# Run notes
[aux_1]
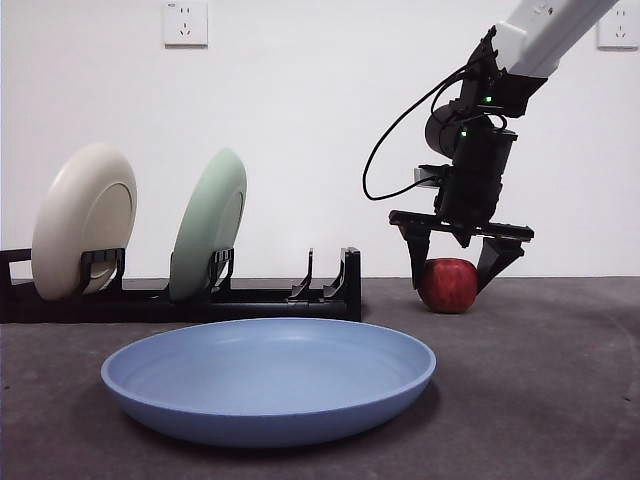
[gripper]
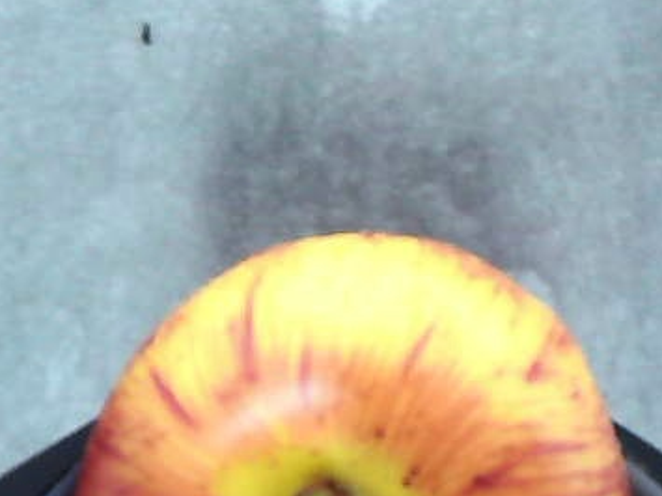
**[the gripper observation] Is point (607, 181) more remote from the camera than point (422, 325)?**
Yes

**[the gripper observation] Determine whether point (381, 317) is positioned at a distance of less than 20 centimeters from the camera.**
Yes

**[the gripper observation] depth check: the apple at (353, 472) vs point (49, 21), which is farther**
point (49, 21)

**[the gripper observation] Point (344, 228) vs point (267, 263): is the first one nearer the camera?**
No

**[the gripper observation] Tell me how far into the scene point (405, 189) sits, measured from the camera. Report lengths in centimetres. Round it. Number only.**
16

